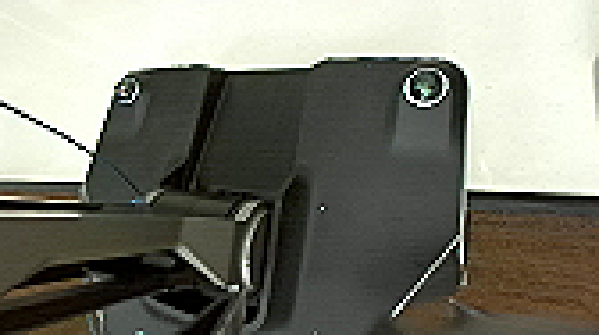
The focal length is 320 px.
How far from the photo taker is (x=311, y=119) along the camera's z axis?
47.8 cm

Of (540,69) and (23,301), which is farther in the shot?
(540,69)

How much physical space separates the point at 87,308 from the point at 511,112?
75.0 cm

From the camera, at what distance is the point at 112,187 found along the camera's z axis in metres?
0.588

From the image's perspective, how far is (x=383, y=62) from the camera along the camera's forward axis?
468mm

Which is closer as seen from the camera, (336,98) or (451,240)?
(451,240)

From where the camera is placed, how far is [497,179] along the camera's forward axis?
2.081 ft

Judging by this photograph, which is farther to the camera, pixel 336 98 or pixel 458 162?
pixel 336 98

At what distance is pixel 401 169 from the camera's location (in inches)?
16.82

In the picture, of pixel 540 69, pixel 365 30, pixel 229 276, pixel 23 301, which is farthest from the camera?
pixel 365 30

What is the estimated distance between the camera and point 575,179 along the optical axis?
593mm

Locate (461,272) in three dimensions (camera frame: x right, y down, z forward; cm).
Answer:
(19.5, 12.7, 38.4)

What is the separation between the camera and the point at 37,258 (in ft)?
0.692

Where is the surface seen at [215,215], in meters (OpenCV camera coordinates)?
(-0.100, 0.059, 0.388)

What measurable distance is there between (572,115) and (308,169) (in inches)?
21.36

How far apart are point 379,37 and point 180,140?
0.526m

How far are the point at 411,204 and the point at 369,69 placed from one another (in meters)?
0.205

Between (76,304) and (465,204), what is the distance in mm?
405

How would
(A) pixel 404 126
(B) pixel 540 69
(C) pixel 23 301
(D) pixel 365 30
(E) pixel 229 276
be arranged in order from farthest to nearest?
(D) pixel 365 30
(B) pixel 540 69
(A) pixel 404 126
(E) pixel 229 276
(C) pixel 23 301

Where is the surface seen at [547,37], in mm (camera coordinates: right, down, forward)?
(504, -263, 653)

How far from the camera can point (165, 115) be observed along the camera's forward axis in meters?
0.585

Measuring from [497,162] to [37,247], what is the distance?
28.10 inches

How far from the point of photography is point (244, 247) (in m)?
0.377
